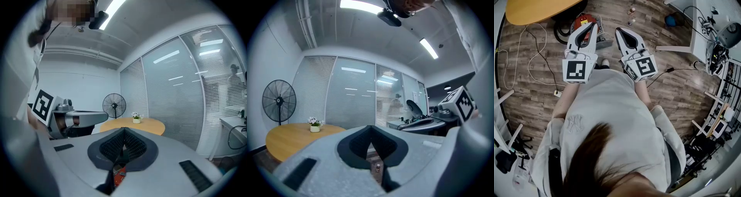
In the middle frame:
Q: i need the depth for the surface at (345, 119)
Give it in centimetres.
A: approx. 109.2 centimetres
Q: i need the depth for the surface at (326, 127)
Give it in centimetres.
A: approx. 72.8 centimetres
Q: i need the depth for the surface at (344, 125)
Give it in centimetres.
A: approx. 106.1 centimetres
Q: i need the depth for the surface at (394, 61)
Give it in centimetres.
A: approx. 198.2 centimetres
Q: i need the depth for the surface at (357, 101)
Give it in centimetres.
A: approx. 124.6 centimetres
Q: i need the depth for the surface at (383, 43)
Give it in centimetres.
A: approx. 189.4 centimetres
